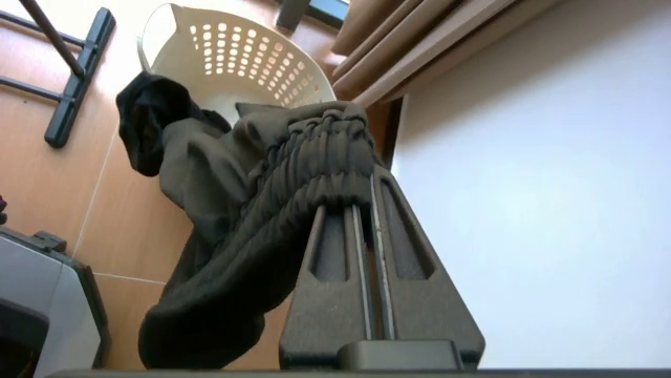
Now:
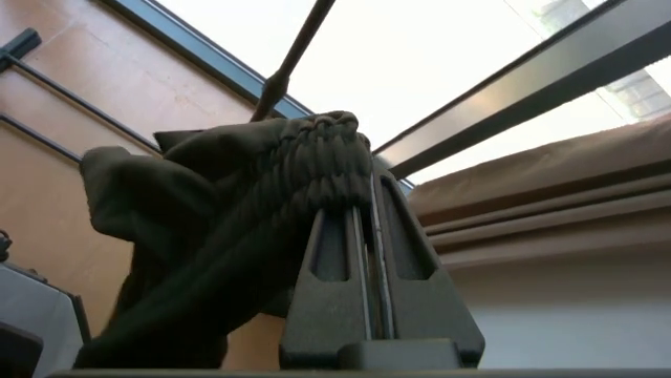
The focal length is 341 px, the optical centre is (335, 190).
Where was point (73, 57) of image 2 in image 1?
out of view
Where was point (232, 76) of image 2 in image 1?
out of view
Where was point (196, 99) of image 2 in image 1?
out of view
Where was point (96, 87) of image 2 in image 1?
out of view
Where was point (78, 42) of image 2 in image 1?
out of view
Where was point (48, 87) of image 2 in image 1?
out of view
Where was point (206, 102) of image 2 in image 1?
out of view
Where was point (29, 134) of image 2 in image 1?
out of view
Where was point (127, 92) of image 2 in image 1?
out of view
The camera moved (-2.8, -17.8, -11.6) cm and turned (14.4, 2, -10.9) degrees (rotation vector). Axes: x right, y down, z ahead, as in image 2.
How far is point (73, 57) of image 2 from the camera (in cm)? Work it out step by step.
Match in image 1: out of view, so can't triangulate
Depth ~ 108.8 cm
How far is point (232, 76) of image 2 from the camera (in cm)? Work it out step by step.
Match in image 1: out of view, so can't triangulate
Depth ~ 128.6 cm
